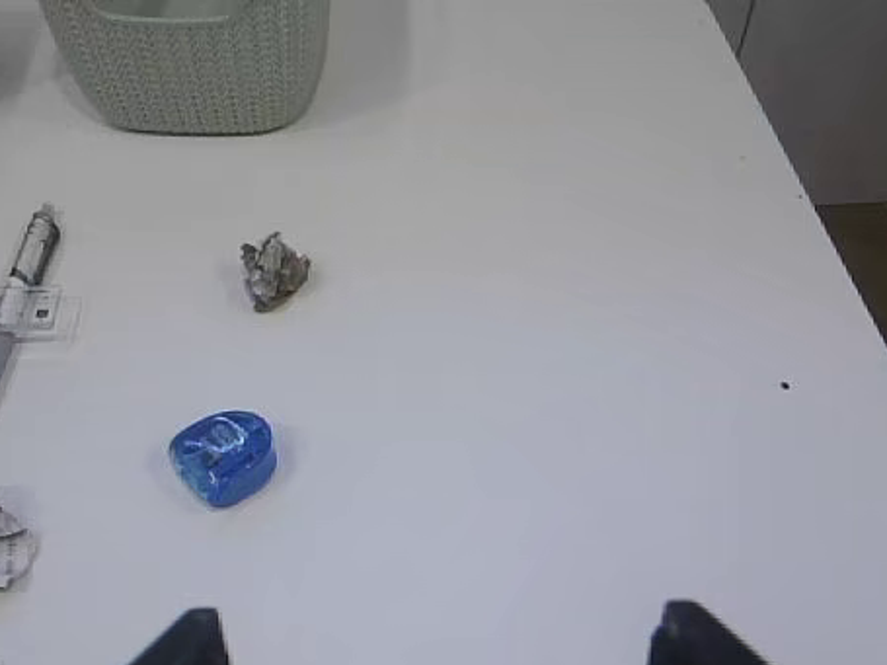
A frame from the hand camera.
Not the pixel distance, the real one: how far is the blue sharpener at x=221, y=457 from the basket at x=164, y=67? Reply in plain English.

As the crow flies, the blue sharpener at x=221, y=457 to the basket at x=164, y=67 is 24.6 centimeters.

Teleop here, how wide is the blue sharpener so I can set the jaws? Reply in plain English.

To grasp the blue sharpener, the gripper must open about 4.0 centimeters.

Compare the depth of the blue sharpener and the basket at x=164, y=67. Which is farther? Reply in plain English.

From the camera's viewpoint, the farther of the blue sharpener and the basket at x=164, y=67 is the basket.

